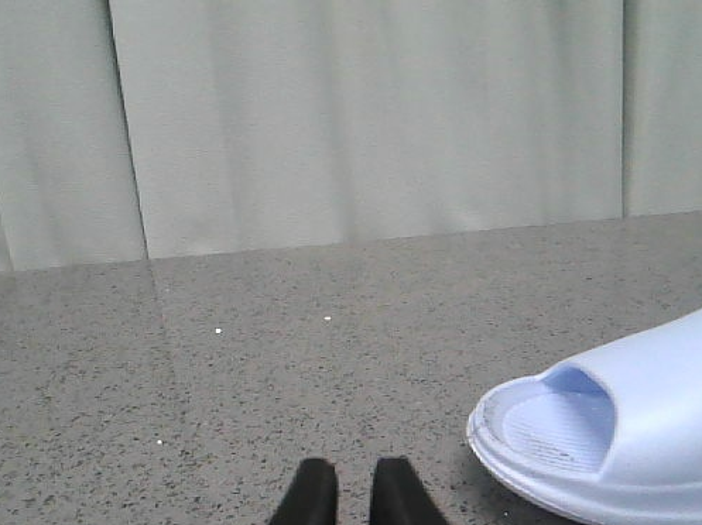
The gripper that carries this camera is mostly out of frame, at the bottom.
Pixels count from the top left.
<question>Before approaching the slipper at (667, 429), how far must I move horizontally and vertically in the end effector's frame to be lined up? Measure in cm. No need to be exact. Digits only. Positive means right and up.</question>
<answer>11, -5</answer>
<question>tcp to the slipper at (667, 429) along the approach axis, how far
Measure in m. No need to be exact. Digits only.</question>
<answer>0.11</answer>
